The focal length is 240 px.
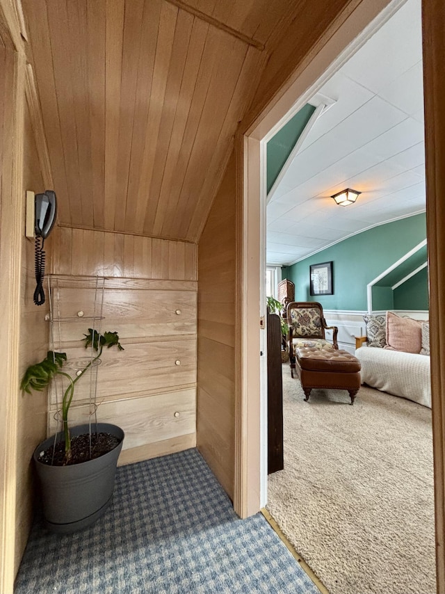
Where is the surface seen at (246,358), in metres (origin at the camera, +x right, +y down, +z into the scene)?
(0.13, 0.33, 1.30)

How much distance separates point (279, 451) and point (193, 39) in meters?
2.31

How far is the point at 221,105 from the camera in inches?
49.9

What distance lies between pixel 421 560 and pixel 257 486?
29.6 inches

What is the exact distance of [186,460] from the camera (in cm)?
177

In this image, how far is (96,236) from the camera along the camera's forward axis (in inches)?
66.4

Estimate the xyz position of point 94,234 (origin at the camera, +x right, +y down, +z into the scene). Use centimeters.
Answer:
(-88, -43, 168)

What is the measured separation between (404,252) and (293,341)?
7.06ft

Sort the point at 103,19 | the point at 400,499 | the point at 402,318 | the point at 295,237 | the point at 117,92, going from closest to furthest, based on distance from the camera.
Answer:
the point at 103,19 → the point at 117,92 → the point at 400,499 → the point at 402,318 → the point at 295,237

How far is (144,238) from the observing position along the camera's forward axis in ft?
5.98

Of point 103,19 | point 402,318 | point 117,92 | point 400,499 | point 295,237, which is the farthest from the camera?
point 295,237

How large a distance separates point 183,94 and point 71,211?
96cm

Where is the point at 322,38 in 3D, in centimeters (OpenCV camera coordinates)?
(35, -90, 85)

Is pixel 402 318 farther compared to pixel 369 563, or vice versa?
pixel 402 318

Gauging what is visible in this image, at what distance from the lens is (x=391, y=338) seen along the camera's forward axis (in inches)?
126

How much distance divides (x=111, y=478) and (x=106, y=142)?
5.93ft

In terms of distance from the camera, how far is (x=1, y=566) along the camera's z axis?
2.75 ft

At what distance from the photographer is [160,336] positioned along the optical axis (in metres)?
1.86

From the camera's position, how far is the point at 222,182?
61.1 inches

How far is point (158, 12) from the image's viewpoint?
3.11ft

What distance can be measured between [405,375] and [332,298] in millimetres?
2361

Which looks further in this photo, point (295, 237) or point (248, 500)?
point (295, 237)
